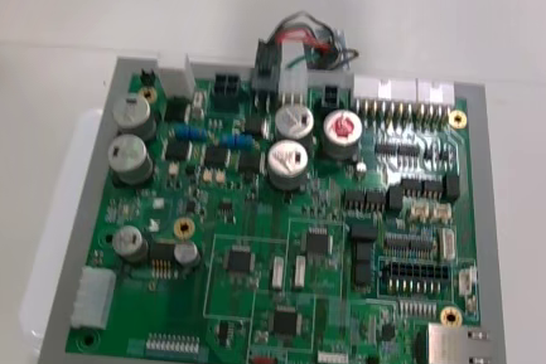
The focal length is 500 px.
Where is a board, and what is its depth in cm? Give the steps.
Location: (333, 300)
Opposite edges: (98, 215), (474, 242)
Size in pixels = √((474 − 98)² + (242 − 215)²) = 377 px
Actual size ≈ 17.0 cm
Distance = focal length × actual size ÷ size in pixels = 500 × 17.0 ÷ 377 = 22.5 cm
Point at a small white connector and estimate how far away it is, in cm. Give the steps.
Location: (93, 297)
Opposite edges: (87, 326), (100, 269)
Size in pixels = √((100 − 87)² + (326 − 269)²) = 58 px
Actual size ≈ 2.4 cm
Distance = focal length × actual size ÷ size in pixels = 500 × 2.4 ÷ 58 = 20.7 cm
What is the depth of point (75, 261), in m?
0.216
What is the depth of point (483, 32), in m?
0.455
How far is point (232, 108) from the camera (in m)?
0.243
